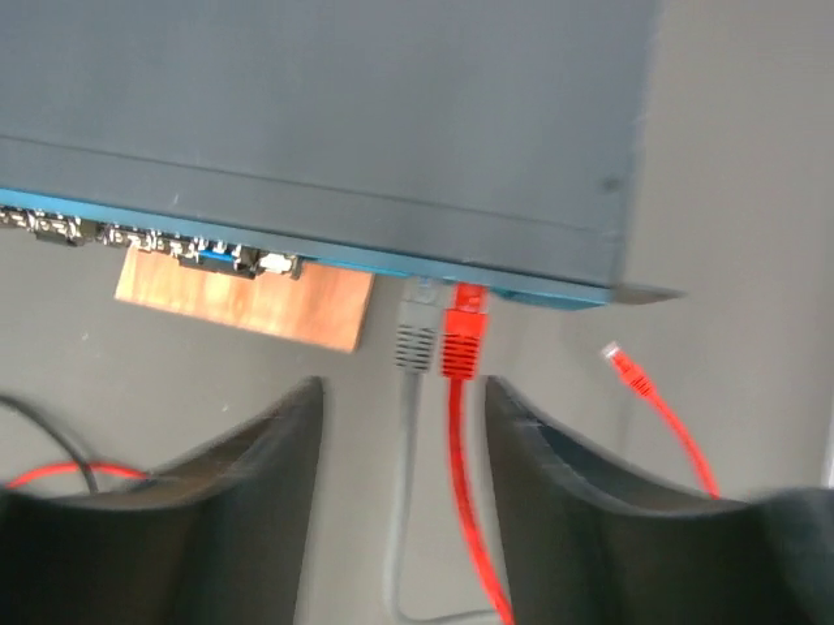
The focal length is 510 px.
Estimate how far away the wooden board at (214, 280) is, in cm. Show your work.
Real span ≈ 22.5 cm
Endpoints: (125, 261), (364, 314)
Span in pixels = √((364 - 125)² + (314 - 261)²) = 245 px
Depth = focal length × real span / span in pixels = 510 × 22.5 / 245 = 46.8 cm
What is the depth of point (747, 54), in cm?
45.7
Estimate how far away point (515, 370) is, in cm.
44.1
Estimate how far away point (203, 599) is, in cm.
6.2
